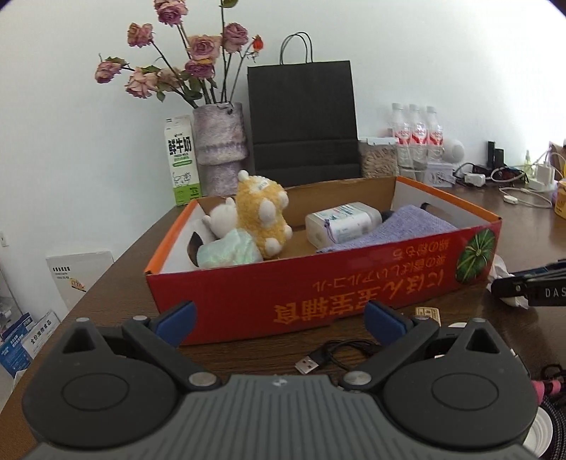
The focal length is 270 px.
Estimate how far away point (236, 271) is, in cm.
17.3
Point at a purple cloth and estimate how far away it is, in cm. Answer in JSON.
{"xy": [409, 222], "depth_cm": 27.6}
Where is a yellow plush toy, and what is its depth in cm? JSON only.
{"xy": [262, 200], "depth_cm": 27.6}
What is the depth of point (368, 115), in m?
0.678
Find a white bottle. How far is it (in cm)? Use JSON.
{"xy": [417, 157], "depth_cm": 58.6}
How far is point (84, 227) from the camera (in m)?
0.784
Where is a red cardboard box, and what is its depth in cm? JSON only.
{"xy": [301, 289], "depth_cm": 18.6}
